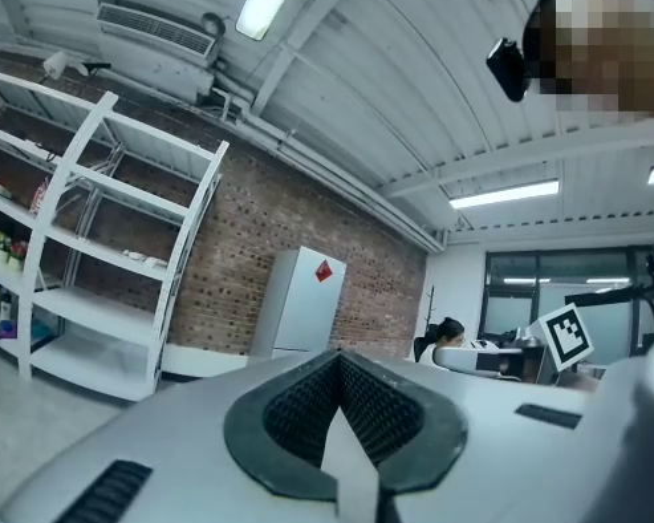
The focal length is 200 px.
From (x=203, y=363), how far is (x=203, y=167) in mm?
1775

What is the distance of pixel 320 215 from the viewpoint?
2.49 metres

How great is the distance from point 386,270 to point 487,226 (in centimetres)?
205.3

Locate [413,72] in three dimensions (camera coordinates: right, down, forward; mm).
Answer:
(663, -1477, 1113)

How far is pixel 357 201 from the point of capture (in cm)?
264.3

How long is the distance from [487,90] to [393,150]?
1.19 meters

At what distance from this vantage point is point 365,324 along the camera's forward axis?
9.644 ft

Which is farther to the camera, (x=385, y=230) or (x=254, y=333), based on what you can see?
(x=385, y=230)

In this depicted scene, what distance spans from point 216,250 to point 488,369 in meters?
2.08

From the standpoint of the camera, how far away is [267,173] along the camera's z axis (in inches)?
82.05

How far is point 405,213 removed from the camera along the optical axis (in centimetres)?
324.6

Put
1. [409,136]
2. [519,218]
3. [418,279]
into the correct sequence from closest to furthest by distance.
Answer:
[409,136], [519,218], [418,279]

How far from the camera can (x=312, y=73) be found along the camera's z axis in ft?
4.43

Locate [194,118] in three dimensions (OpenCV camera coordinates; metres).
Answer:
(-1.397, -1.464, 1.592)

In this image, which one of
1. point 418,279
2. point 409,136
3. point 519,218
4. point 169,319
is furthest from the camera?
point 418,279

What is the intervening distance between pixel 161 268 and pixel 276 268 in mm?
1006

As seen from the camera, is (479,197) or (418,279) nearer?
(479,197)

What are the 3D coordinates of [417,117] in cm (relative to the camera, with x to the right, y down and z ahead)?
(84.3, -135.6, 152.5)

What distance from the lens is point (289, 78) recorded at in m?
1.44

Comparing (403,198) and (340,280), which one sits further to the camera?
(403,198)

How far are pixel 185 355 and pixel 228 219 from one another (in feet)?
4.54

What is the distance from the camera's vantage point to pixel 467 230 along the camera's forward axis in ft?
10.89

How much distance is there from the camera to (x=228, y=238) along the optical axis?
1879 mm
